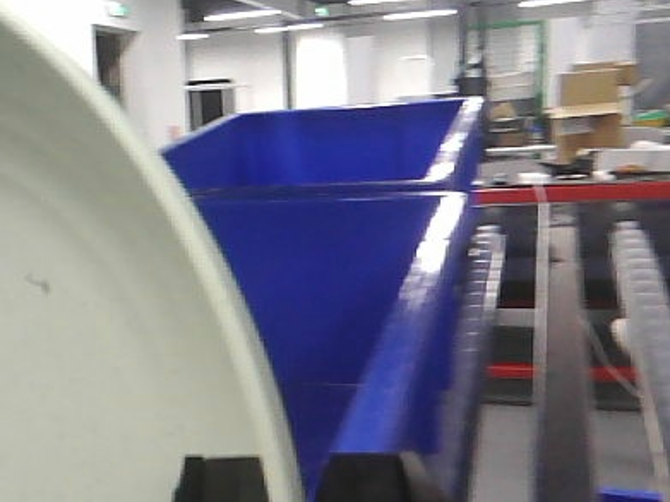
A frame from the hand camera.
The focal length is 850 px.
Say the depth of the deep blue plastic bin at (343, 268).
Roughly 69.8 centimetres.
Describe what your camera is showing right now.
A round, pale object fills the left side in front of deep blue bins, with metal roller tracks to the right and a bright workshop-like room with a cardboard box in the background.
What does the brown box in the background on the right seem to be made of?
Cardboard
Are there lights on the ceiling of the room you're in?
Yes, several long lights are lit on the ceiling.
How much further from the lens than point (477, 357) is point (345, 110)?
Roughly 35.4 centimetres.
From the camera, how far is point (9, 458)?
Roughly 17.6 centimetres.
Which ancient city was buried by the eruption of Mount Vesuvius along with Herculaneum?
Pompeii was buried by the eruption in 79 AD.
